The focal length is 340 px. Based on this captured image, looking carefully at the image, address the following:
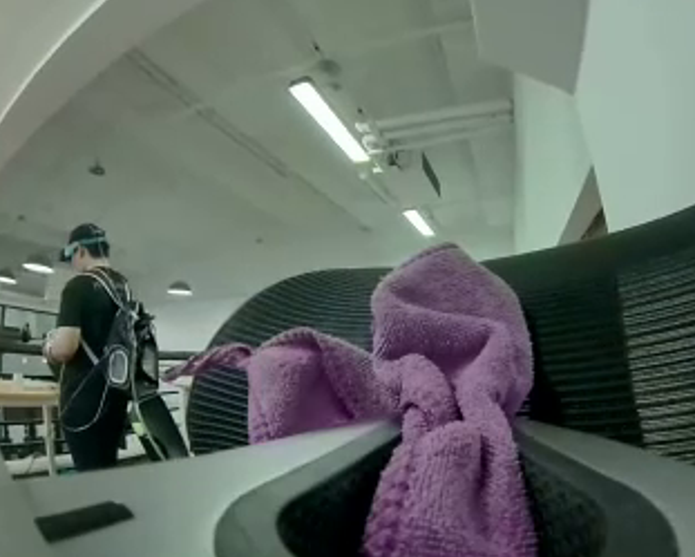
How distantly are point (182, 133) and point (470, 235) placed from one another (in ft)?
13.076

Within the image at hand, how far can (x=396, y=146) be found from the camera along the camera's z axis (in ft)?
9.588

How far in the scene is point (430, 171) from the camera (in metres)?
3.558

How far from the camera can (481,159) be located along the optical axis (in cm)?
345.9

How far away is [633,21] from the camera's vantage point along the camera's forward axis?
0.658 feet

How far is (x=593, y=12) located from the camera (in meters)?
0.291

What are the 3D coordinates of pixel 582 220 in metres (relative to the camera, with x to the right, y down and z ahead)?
(0.780, -0.196, 0.937)

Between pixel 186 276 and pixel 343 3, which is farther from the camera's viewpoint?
pixel 186 276

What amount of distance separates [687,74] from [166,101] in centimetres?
389.2

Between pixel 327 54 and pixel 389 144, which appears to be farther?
pixel 389 144

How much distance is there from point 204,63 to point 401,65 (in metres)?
1.652

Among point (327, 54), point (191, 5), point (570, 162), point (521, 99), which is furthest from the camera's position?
point (327, 54)

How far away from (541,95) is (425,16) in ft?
4.598

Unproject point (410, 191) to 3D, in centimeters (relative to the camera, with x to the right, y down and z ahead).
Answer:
(69.5, -101.5, 379.9)

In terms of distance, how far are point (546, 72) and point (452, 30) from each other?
6.521ft

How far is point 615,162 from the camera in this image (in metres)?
0.344

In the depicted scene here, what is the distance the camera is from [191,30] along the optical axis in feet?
7.364

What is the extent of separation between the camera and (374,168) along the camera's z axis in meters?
3.371

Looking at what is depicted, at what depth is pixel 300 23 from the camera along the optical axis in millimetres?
2140

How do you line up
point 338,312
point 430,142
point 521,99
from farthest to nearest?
1. point 430,142
2. point 521,99
3. point 338,312

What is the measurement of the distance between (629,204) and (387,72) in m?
2.701

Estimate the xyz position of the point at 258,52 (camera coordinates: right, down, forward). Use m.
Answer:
(-0.804, -1.745, 2.451)
